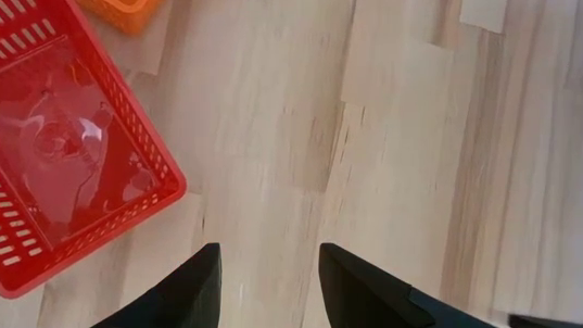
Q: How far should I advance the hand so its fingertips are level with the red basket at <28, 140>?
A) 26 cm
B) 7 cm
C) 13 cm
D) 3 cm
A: C) 13 cm
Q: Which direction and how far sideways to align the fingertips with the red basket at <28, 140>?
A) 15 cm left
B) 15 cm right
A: A) 15 cm left
